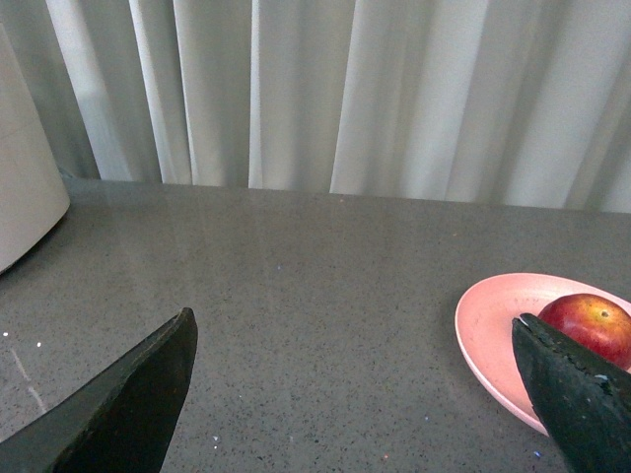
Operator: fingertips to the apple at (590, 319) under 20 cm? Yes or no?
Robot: no
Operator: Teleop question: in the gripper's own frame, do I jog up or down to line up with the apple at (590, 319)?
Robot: down
